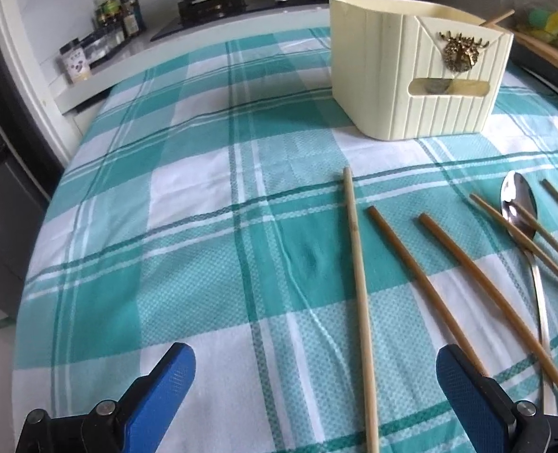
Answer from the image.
The spot at pixel column 487, row 89 to the spot at pixel column 311, row 337, how far?
(A) 118.1 cm
(B) 28.0 cm
(C) 57.5 cm
B
How far from the camera would you say the spot at pixel column 69, row 307 is?
(A) 19.2 cm
(B) 36.6 cm
A
So how far away from us is the spot at pixel column 359, row 146 in this picture?
(A) 25.1 cm
(B) 40.9 cm
A
How much is the distance from the spot at pixel column 359, row 146 to the spot at pixel column 334, row 406?
(A) 11.3 cm
(B) 21.3 cm
B
Need the farther of the spot at pixel column 180, row 125 and the spot at pixel column 311, row 337 from the camera.
(A) the spot at pixel column 311, row 337
(B) the spot at pixel column 180, row 125
B
I'd like to know the distance between the spot at pixel column 180, row 125 and the spot at pixel column 418, row 337.
(A) 17.5 cm
(B) 33.3 cm
B
